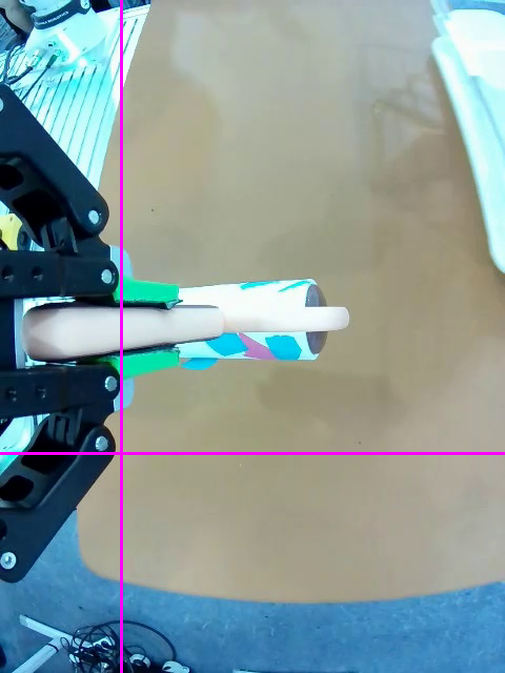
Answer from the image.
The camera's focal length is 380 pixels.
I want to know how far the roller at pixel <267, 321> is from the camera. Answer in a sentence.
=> The roller at pixel <267, 321> sits about 18.6 centimetres away.
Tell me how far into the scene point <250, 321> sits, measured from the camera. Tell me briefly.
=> Somewhere near 18.9 centimetres.
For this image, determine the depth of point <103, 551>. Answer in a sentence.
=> It's roughly 40.0 centimetres from the lens.
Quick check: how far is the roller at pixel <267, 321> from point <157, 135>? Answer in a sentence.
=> My estimate is 41.8 centimetres.
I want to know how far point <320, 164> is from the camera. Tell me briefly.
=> Approximately 43.6 centimetres.
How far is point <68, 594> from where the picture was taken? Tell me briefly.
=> 112.3 centimetres or so.
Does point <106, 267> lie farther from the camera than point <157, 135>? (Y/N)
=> N.
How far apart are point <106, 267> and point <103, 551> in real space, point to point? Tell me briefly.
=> Around 43.3 centimetres.
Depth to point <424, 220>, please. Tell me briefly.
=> Somewhere near 41.0 centimetres.
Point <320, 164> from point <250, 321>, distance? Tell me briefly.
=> approx 33.6 centimetres
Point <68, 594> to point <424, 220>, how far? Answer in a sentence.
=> The distance is about 161.9 centimetres.
